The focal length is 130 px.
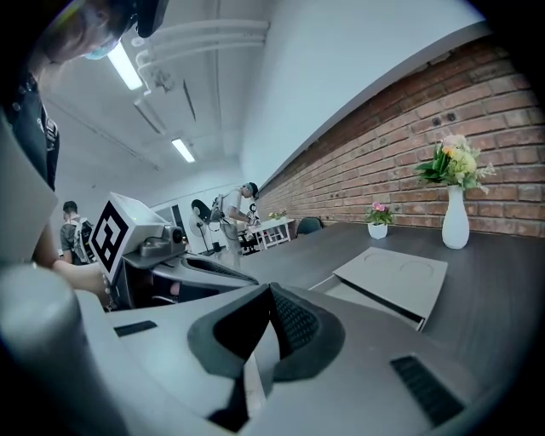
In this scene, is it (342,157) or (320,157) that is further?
(320,157)

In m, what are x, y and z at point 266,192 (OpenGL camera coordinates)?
(-0.144, 0.537, -2.699)

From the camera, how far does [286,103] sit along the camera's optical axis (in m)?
0.90

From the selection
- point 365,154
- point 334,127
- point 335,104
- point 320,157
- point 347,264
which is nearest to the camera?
point 347,264

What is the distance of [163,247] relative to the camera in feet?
0.37

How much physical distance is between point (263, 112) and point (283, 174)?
841 millimetres

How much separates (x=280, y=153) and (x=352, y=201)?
0.90 metres

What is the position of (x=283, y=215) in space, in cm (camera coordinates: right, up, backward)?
(16.0, 3.3, -185.1)

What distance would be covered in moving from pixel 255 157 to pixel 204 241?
288.3cm

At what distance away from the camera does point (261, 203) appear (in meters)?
3.41

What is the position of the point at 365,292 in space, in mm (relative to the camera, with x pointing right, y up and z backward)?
(227, -182, -249)

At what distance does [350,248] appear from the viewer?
504 mm

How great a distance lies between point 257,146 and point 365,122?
68.17 inches

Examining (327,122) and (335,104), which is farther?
(327,122)

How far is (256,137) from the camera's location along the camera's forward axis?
1.84 metres

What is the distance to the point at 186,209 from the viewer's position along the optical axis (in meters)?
3.76

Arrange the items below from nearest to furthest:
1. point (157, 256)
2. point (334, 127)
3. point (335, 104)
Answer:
point (157, 256) < point (335, 104) < point (334, 127)

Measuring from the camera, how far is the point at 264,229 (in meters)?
1.64

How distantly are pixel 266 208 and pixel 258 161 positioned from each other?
1.21 m

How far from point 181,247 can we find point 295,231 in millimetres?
1623

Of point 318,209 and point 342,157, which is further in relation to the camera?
point 318,209

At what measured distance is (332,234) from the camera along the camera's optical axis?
29.11 inches

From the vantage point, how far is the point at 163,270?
0.09 m
